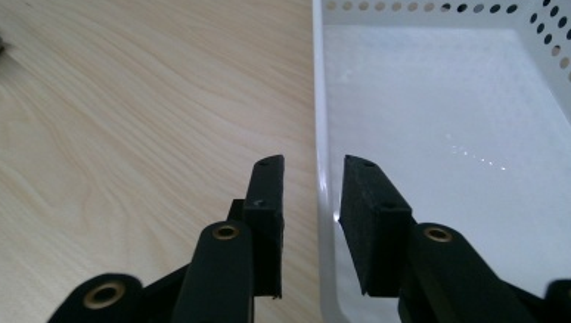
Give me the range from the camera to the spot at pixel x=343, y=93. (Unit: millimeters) Roughly 260 mm.
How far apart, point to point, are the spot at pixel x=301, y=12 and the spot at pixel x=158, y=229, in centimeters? Roughly 25.1 cm.
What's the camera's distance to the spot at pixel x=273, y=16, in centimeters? Roughly 32.2 cm.
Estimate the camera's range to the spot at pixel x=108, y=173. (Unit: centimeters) Roughly 22.2 cm.
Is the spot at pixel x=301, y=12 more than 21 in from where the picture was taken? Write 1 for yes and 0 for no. 0
